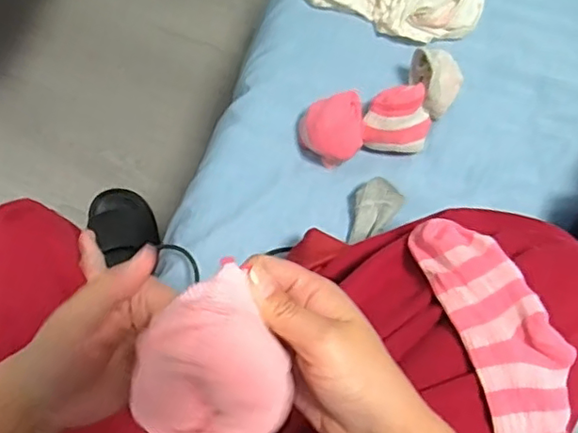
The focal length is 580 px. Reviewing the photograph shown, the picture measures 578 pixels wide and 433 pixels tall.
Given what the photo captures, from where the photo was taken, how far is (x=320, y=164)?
64.7cm

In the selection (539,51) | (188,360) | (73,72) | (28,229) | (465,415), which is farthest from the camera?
(73,72)

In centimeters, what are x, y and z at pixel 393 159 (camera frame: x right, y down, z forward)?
(11.3, -6.0, 64.6)

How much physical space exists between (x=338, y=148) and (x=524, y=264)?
238 millimetres

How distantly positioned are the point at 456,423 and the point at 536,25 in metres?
0.475

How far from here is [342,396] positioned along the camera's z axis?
289 millimetres

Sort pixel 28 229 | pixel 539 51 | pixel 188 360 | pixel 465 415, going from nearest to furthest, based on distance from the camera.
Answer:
1. pixel 188 360
2. pixel 465 415
3. pixel 28 229
4. pixel 539 51

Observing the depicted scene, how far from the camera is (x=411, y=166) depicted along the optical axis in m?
0.639

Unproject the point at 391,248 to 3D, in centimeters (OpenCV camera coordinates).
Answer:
(8.5, 2.8, 49.5)

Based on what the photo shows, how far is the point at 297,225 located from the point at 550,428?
304 millimetres

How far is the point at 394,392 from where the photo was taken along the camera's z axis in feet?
0.955

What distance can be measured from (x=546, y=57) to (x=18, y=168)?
91.0 centimetres

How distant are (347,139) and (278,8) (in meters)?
0.206

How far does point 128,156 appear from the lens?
110.0 cm

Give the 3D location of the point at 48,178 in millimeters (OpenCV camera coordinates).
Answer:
(-456, -71, 1095)

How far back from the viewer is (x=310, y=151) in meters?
0.646

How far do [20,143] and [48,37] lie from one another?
0.225 m

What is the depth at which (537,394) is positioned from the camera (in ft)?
1.330

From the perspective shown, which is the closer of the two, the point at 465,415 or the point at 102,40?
the point at 465,415

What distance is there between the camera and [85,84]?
1.135 m

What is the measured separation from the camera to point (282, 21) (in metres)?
0.695

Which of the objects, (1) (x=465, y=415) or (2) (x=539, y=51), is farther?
(2) (x=539, y=51)

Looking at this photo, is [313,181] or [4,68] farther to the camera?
[4,68]
